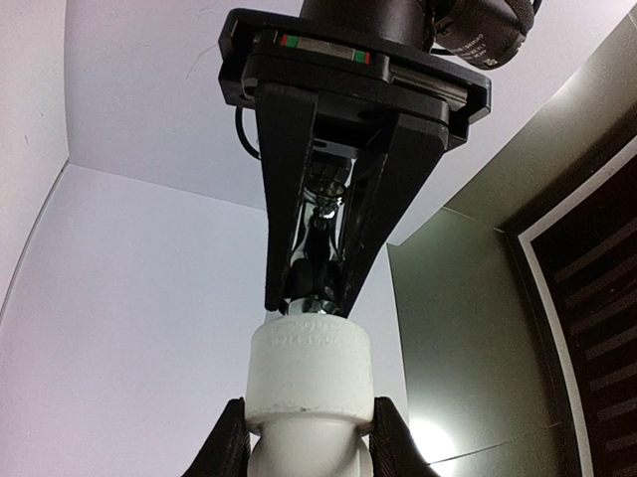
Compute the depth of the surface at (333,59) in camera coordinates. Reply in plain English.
About 10 cm from the camera.
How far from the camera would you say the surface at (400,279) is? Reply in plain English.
About 104 cm from the camera.
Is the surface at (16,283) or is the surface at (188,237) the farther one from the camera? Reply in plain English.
It would be the surface at (188,237).
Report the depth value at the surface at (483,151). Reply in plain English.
The surface at (483,151) sits about 73 cm away.
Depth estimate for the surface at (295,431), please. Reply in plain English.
Roughly 8 cm.
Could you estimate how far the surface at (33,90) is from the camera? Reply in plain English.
The camera is 40 cm from the surface at (33,90).
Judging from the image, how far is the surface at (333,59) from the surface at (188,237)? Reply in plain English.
74 cm
